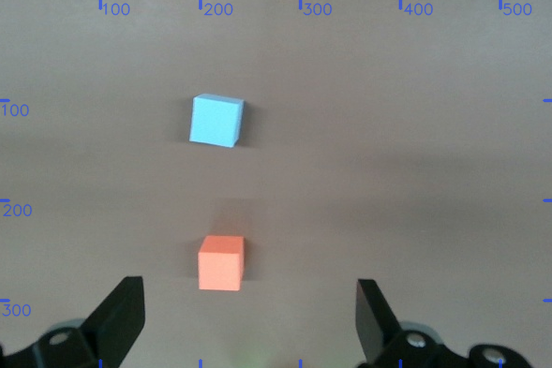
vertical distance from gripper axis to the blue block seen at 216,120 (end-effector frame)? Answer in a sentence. The blue block seen at 216,120 is 6.8 centimeters up.
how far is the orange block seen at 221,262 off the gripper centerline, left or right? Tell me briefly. Maybe 7.0 centimeters to the left.
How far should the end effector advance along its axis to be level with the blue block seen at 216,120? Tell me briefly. Still 33.4 centimeters.
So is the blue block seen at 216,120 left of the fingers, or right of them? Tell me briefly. Easy: left.
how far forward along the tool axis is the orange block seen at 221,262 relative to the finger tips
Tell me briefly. About 36.6 centimeters, forward only.
